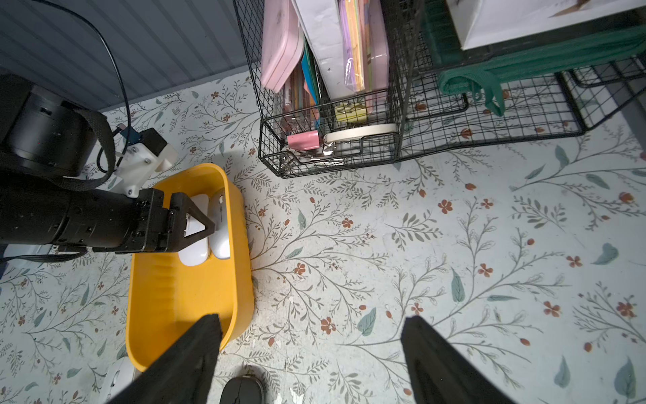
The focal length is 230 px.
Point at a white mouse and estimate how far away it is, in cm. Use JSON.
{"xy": [218, 239], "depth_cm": 34.9}
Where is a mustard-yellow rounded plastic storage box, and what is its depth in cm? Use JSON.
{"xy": [176, 292], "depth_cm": 35.5}
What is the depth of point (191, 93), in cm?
52.9
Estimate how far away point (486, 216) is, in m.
0.28
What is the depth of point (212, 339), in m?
0.09
